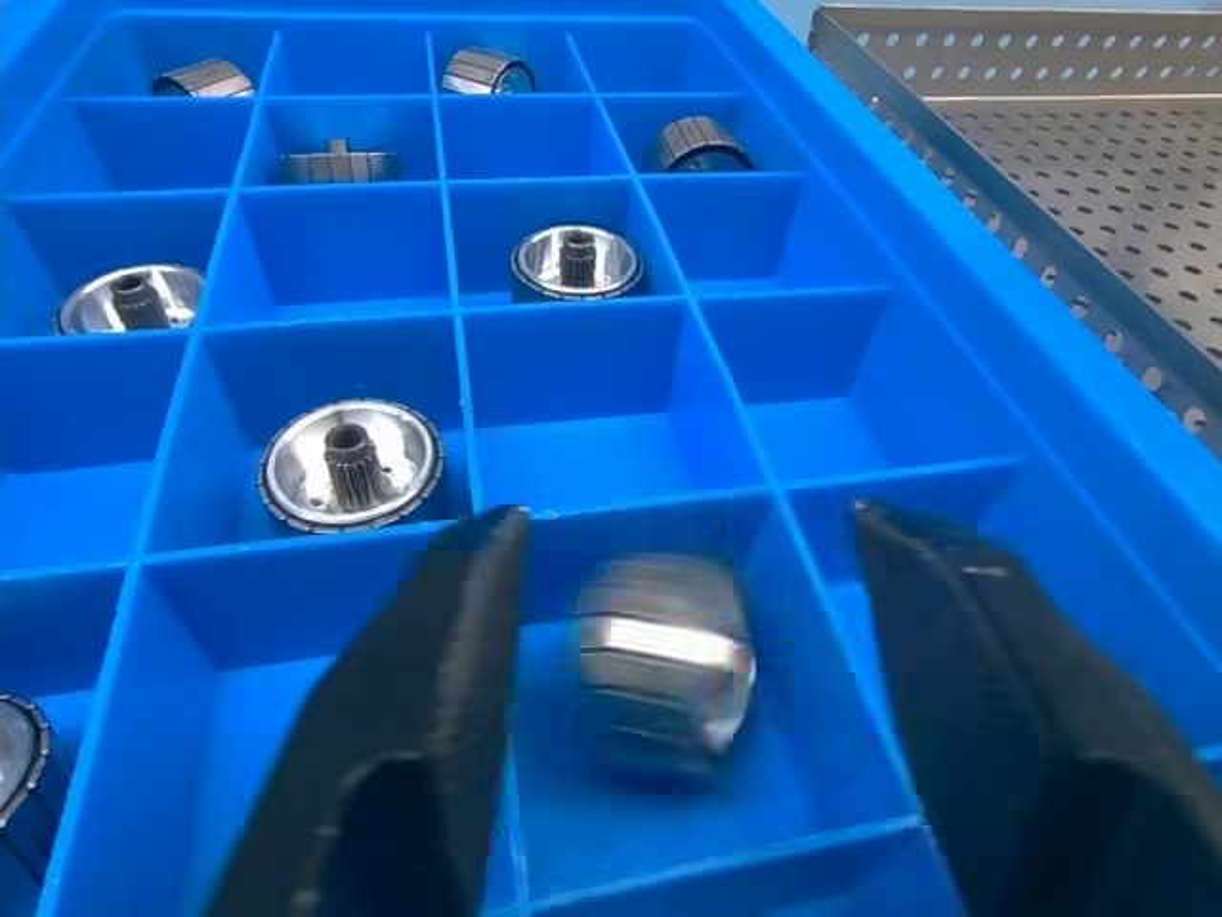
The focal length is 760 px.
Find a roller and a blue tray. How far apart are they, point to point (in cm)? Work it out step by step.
Roller: at (659, 663), depth ≈ 11.6 cm
Blue tray: at (802, 384), depth ≈ 18.8 cm
Gap in the image plane ≈ 6.5 cm
Depth gap = 18.8 - 11.6 = 7.2 cm
Straight-line distance = sqrt(gap in the image plane^2 + depth gap^2) = sqrt(6.5^2 + 7.2^2) = 9.7 cm
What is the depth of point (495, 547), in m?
0.089
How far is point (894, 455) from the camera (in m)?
0.176
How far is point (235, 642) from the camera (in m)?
0.129
